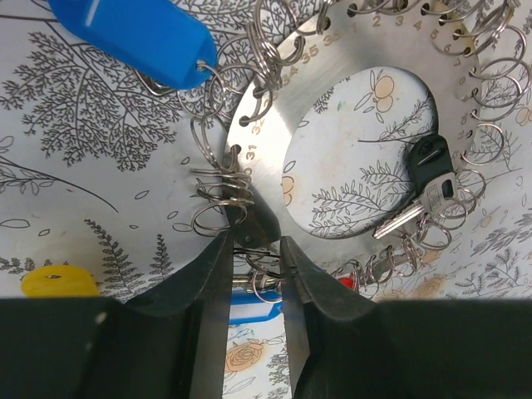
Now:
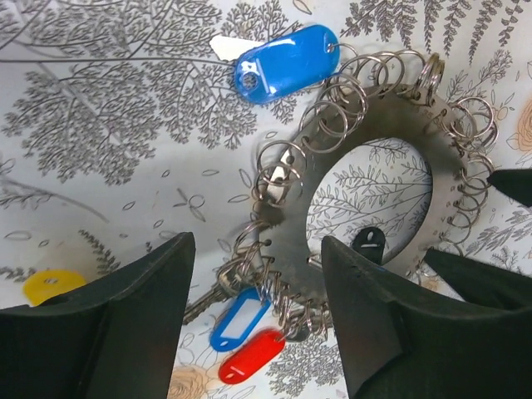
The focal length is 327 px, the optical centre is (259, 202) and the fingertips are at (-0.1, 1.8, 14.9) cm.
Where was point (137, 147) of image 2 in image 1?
[156, 130]
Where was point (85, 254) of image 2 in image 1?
[90, 245]
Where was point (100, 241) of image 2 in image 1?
[107, 232]
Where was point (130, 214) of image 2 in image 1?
[143, 203]
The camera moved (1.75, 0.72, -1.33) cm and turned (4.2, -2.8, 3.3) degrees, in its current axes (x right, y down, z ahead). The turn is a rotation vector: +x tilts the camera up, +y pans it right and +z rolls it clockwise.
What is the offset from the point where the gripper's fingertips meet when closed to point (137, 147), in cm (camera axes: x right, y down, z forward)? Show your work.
Match in image 1: (156, 130)
Lens distortion: small
Corrected for the turn = (156, 130) rotated by (-4.2, 2.8, -3.3) degrees = (171, 161)
Parallax in x = 171 - 137 = 34 px
Pixels from centre = 171 - 259 = -88 px
Depth = (focal length * move right - pixels from centre * move ahead) / parallax = (327 * 1.75 - (-88) * (-1.33)) / 34 = (572.25 - 117.04) / 34 = 455.21 / 34 = 13.4 cm
Right of the camera = (x - centre x) * depth / focal length = (137 - 259) * 13.4 / 327 = -5.0 cm
Down from the camera = (y - centre y) * depth / focal length = (147 - 202) * 13.4 / 327 = -2.3 cm
From the fingertips = (right, down, depth) - fingertips = (-5.0, -2.3, 13.4) - (-0.1, 1.8, 14.9) = (-4.9, -4.1, -1.5) cm
Between the fingers? no
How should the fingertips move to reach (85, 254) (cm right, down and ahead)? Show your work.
Match in image 1: (90, 245)
Lens distortion: small
Corrected for the turn = (90, 245) rotated by (-4.2, 2.8, -3.3) degrees = (111, 278)
Parallax in x = 111 - 85 = 26 px
Pixels from centre = 111 - 259 = -148 px
Depth = (focal length * move right - pixels from centre * move ahead) / parallax = (327 * 1.75 - (-148) * (-1.33)) / 26 = (572.25 - 196.84) / 26 = 375.41 / 26 = 14.4 cm
Right of the camera = (x - centre x) * depth / focal length = (85 - 259) * 14.4 / 327 = -7.7 cm
Down from the camera = (y - centre y) * depth / focal length = (254 - 202) * 14.4 / 327 = 2.3 cm
From the fingertips = (right, down, depth) - fingertips = (-7.7, 2.3, 14.4) - (-0.1, 1.8, 14.9) = (-7.6, 0.5, -0.5) cm
Between the fingers? no
